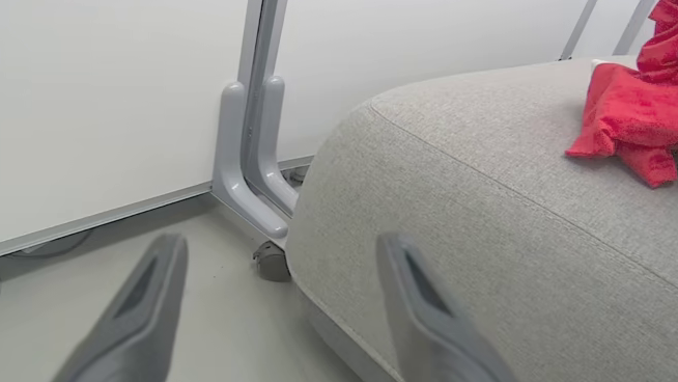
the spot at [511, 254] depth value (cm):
39.5
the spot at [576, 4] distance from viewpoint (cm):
139.4
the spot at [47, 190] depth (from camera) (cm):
59.0
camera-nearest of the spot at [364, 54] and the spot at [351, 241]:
spot at [351, 241]
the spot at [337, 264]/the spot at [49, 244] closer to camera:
spot at [337, 264]
